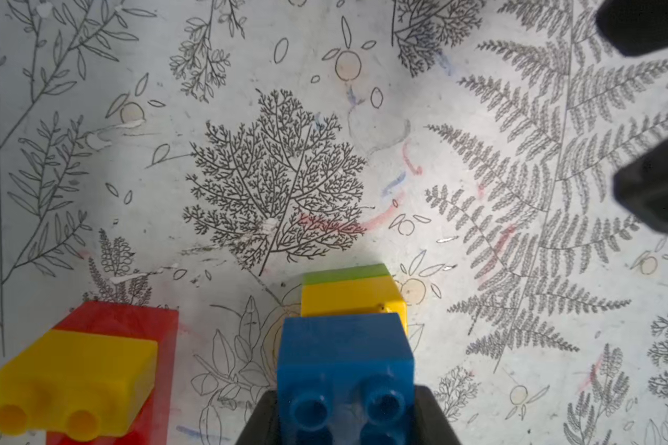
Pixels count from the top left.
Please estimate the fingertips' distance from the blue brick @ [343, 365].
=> ~24mm
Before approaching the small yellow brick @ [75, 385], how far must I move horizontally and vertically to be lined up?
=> left by 68mm and up by 9mm
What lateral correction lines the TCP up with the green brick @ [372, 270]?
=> right by 11mm
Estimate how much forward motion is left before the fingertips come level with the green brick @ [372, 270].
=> ~43mm
